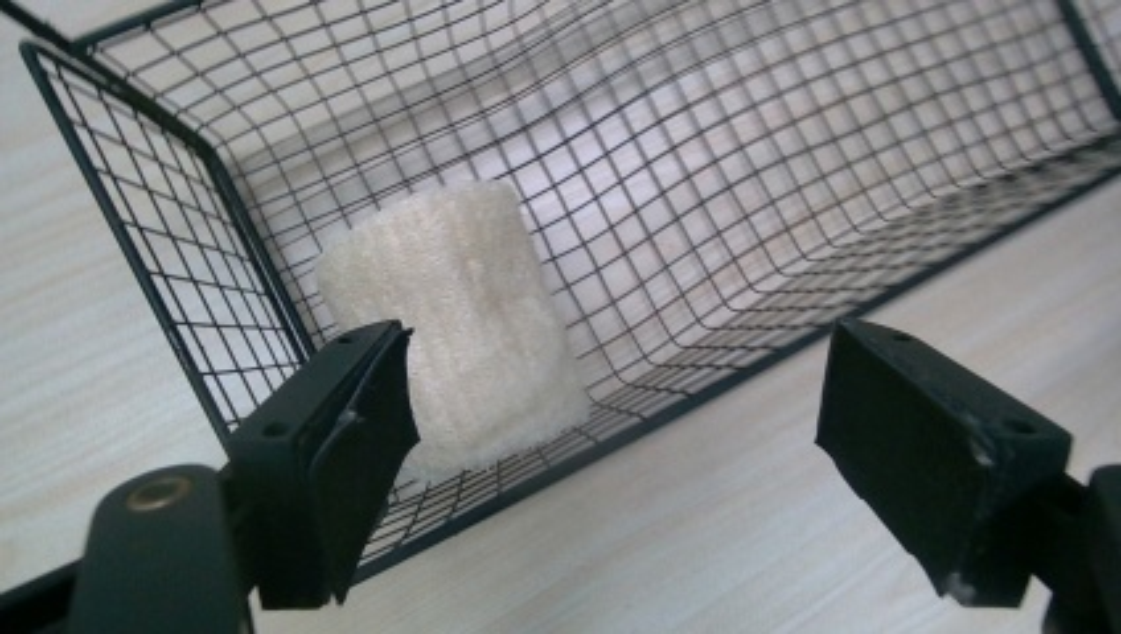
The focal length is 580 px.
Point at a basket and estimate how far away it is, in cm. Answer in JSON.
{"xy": [765, 154], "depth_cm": 23.7}
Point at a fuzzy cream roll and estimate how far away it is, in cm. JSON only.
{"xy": [434, 268], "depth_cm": 15.3}
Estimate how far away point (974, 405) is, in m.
0.07
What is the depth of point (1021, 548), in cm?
6.6
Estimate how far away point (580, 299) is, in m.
0.22
